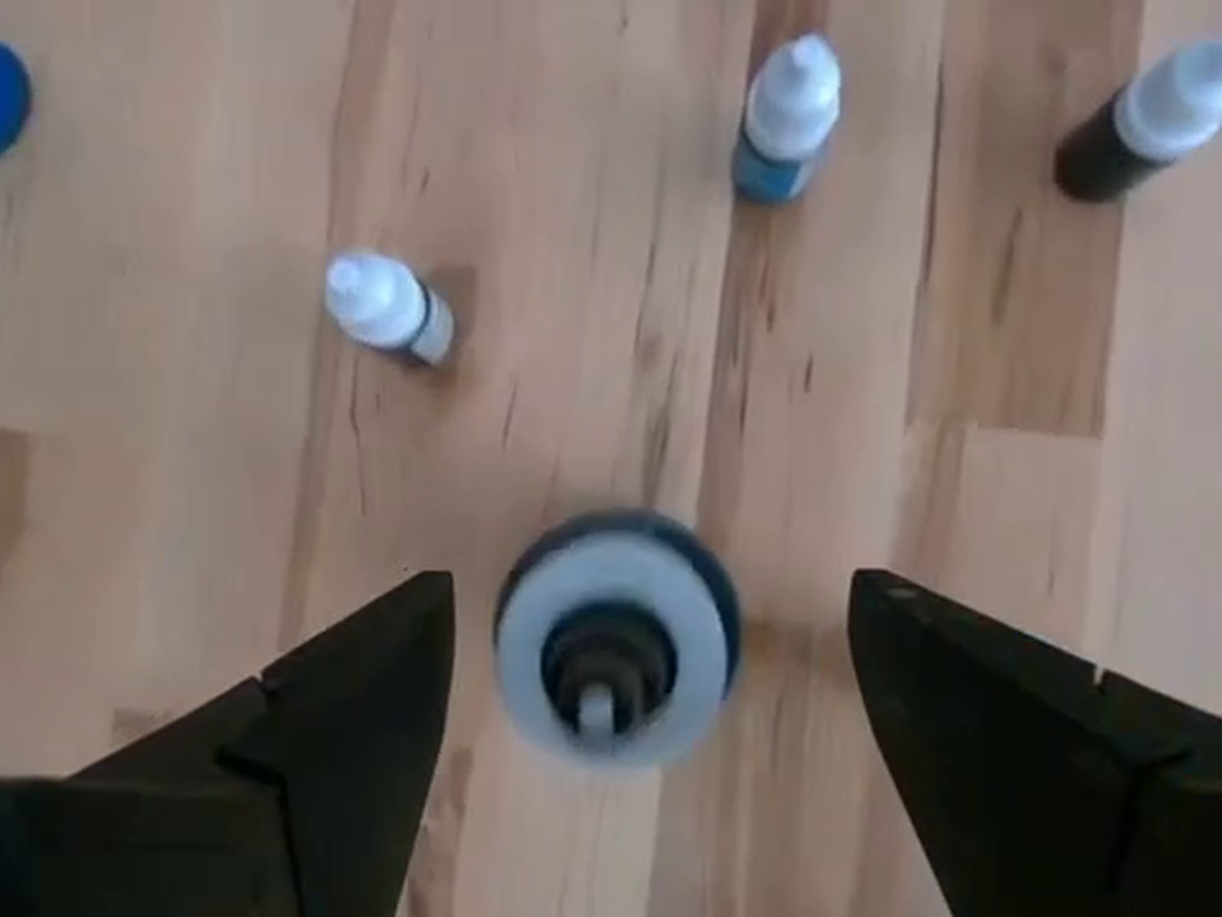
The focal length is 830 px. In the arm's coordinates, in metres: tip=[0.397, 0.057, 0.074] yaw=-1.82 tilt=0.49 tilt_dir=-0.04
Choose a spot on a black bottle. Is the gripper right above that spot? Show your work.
Black bottle: at (614, 640)
Where the gripper would land: (661, 601)
Gap right in the image ≈ -0.005 m
Gap up in the image ≈ -0.004 m
Image right, in the arm's axes = (cos(yaw), sin(yaw)) = (cos(-1.82), sin(-1.82)) = (-0.247, -0.969)
Image up, in the arm's axes = (-sin(yaw), cos(yaw)) = (0.969, -0.247)
Move = gap right · image right + gap up · image up = -0.005 · (-0.247, -0.969) + (-0.004) · (0.969, -0.247) = (-0.003, 0.006) m
Goal = tip + move = (0.397, 0.057) + (-0.003, 0.006) = (0.394, 0.063) m
Distance to move = √((-0.003)² + 0.006²) = 0.007 m
Lined up (within 0.02 m)? 0.007 < 0.02, so yes
